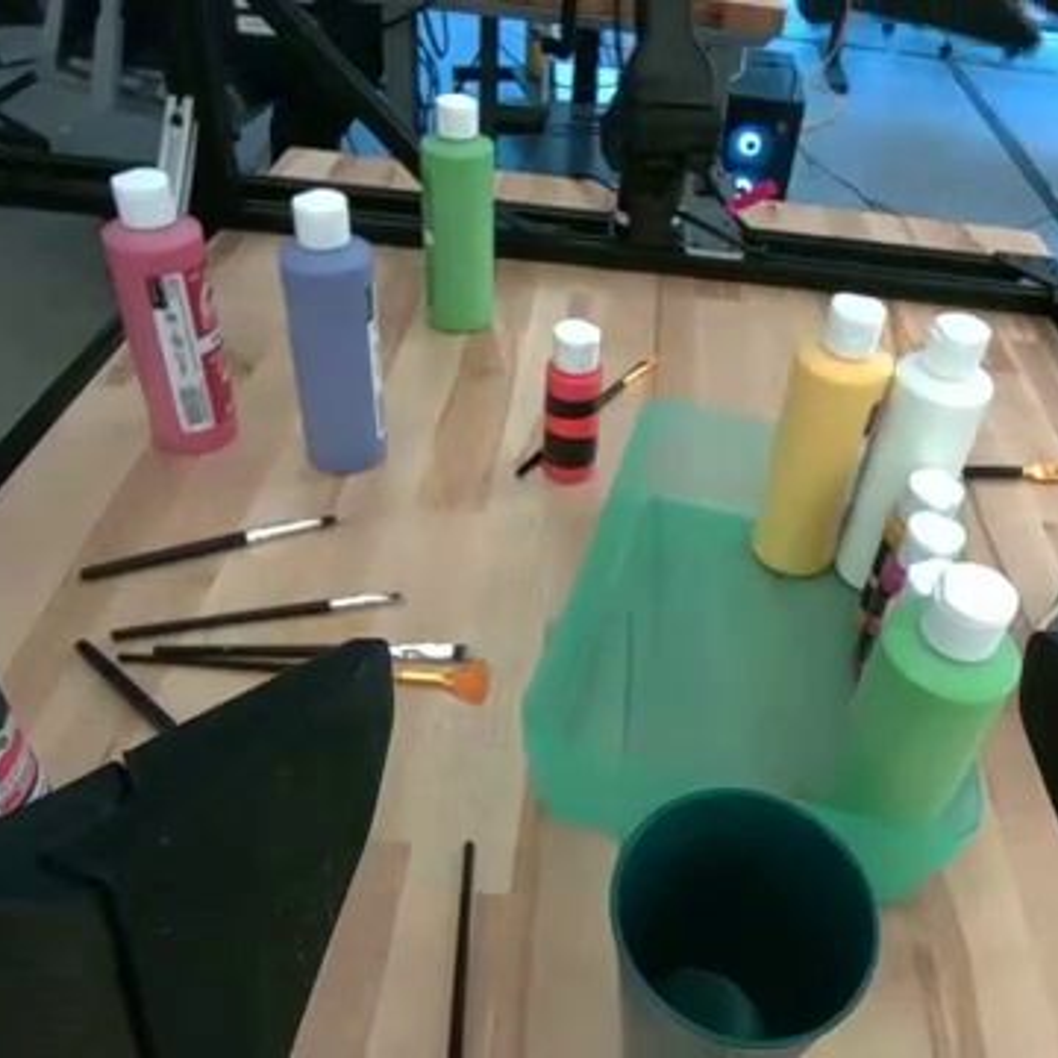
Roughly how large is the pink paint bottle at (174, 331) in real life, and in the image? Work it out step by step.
Real size ≈ 16.4 cm
Edge pixels: (137, 168), (202, 452)
Size in pixels = sqrt((202 - 137)^2 + (452 - 168)^2) = 291 px
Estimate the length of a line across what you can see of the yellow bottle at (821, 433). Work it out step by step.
Real size ≈ 4.1 cm
Edge pixels: (781, 421), (859, 446)
Size in pixels = sqrt((859 - 781)^2 + (446 - 421)^2) = 82 px
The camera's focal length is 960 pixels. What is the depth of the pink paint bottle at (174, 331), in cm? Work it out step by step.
Depth = focal length * real size / size in pixels = 960 * 16.4 / 291 = 54.1 cm
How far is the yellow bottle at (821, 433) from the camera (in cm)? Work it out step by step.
Depth = focal length * real size / size in pixels = 960 * 4.1 / 82 = 48.0 cm
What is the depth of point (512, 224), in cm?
82.1
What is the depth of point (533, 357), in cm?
70.1
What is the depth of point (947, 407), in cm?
46.0
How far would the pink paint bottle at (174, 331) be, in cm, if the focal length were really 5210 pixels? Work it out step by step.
Depth = focal length * real size / size in pixels = 5210 * 16.4 / 291 = 293.6 cm
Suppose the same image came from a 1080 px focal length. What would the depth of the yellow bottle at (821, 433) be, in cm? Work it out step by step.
Depth = focal length * real size / size in pixels = 1080 * 4.1 / 82 = 54.0 cm
